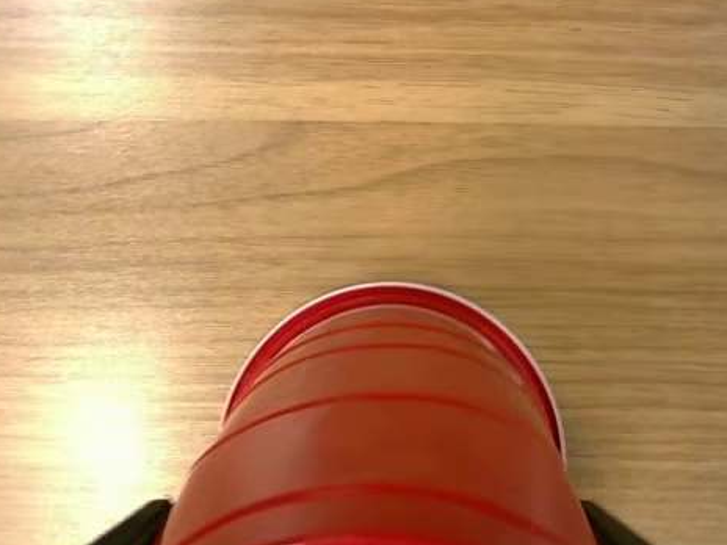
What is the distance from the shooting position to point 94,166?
0.550 ft

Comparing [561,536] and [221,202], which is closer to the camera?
[561,536]

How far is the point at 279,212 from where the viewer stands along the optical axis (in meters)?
0.165

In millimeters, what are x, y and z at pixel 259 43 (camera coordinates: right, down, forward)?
(-27, -60, 164)

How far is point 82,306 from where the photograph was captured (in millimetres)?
169

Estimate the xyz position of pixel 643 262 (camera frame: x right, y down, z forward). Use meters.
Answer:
(0.074, -0.003, 0.161)

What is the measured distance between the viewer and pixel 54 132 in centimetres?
16.8

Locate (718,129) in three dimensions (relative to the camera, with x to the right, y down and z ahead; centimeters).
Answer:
(9.2, -3.7, 15.8)

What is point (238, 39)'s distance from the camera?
164 millimetres

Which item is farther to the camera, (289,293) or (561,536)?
(289,293)

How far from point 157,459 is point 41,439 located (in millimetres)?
34

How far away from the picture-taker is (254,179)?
0.543ft

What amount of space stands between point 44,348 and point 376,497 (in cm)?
14.1

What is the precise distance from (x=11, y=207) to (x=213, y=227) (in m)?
0.057

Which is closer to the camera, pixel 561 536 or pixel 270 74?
pixel 561 536

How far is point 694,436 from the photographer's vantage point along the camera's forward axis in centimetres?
16.2

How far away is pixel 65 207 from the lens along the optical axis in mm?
168

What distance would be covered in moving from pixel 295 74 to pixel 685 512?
0.160 meters

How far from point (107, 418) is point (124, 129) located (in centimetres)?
8.1

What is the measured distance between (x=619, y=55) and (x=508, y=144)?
0.036 m

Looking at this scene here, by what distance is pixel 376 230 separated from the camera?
164mm
